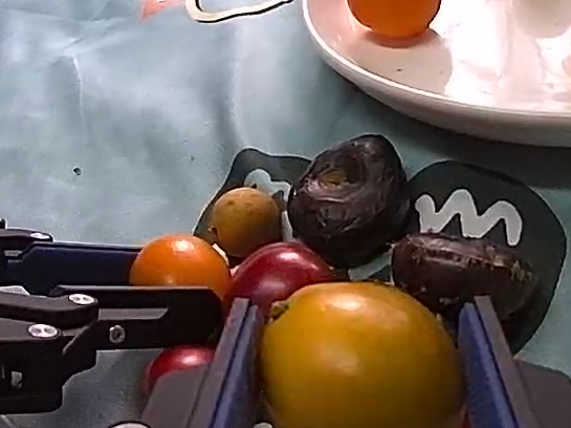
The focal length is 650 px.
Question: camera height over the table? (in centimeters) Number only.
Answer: 16.8

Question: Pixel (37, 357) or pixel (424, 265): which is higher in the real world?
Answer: pixel (37, 357)

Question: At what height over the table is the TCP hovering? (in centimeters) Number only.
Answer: 5.8

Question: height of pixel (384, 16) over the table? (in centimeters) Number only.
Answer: 2.2

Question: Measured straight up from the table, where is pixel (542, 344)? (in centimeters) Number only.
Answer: 0.0

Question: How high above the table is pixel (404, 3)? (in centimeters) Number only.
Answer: 2.7

